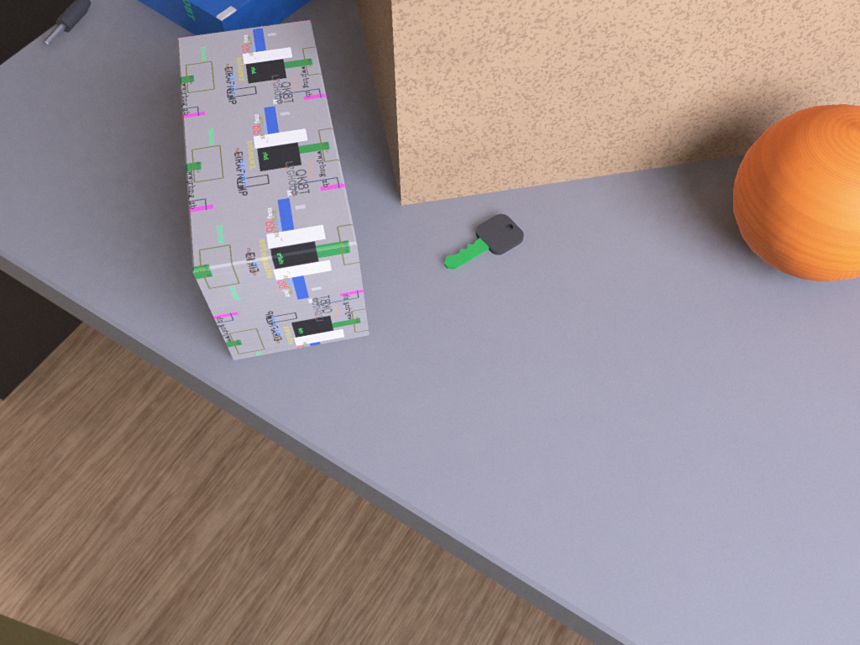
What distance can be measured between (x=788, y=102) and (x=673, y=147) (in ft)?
0.193

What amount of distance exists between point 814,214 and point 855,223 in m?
0.016

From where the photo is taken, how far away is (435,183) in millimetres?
383

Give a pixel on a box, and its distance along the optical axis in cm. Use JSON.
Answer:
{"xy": [267, 191], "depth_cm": 30.4}

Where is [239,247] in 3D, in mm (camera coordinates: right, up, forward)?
(-73, 29, 290)

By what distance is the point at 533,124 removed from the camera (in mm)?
361

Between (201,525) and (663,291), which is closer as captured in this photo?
(663,291)

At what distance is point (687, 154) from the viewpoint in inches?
15.83

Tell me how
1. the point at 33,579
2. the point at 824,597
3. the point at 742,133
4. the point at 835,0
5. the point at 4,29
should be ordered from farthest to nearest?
the point at 33,579
the point at 4,29
the point at 742,133
the point at 835,0
the point at 824,597

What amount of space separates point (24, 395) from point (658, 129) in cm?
97.2

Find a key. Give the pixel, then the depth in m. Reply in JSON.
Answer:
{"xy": [490, 240], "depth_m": 0.377}

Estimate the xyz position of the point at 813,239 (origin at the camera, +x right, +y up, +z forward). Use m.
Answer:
(0.164, 0.035, 0.323)

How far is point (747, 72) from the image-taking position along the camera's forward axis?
35.8 cm

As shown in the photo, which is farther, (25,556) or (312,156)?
(25,556)

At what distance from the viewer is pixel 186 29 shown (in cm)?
46.4

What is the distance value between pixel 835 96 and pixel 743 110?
49 millimetres

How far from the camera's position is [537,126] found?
1.189ft

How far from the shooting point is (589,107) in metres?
0.358

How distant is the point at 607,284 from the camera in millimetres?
367
